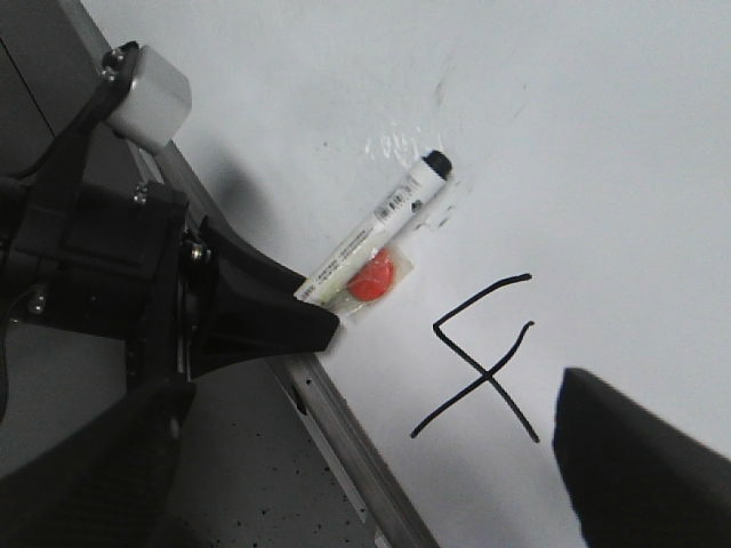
Let's figure out how wide the marker at (425,179) is. I need it in mm. Leave out the unit. 16
If you measured the marker at (425,179) with a tape, what would you get along its longest side? I need it in mm. Leave out the unit. 97
Looking at this photo, what's the depth of the marker at (425,179)? I need it in mm. Leave out the unit. 264
